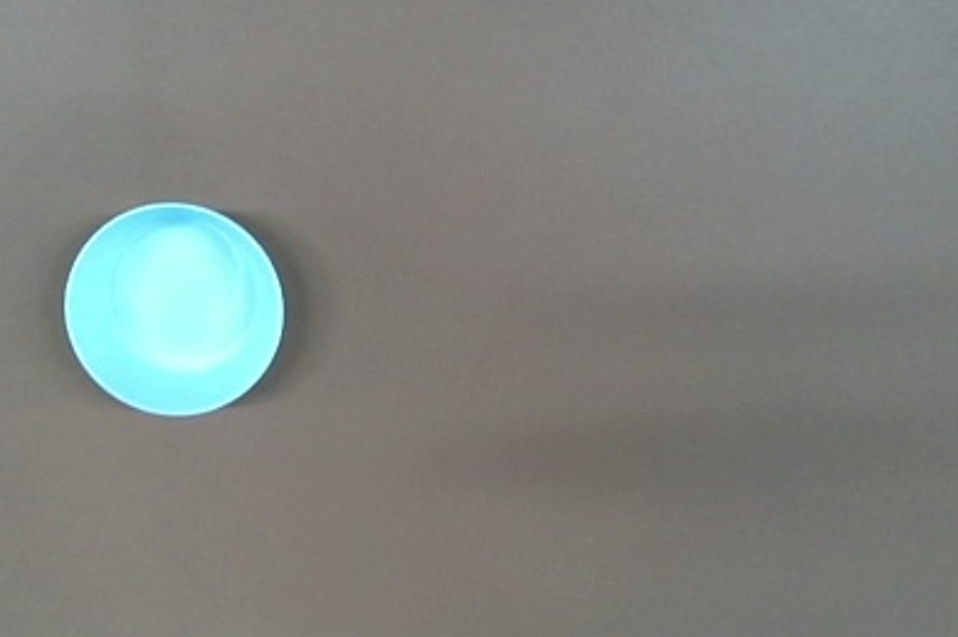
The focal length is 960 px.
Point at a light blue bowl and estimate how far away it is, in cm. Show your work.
Location: (174, 290)
Edges: (65, 309), (282, 309)
Span in the image = 282 - 65 = 217 px
Real span ≈ 12.3 cm
Depth = focal length · real span / span in the image = 960 · 12.3 / 217 = 54.4 cm
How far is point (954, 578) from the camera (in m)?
0.637
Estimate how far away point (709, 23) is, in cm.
53.9
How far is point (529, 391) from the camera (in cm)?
59.2
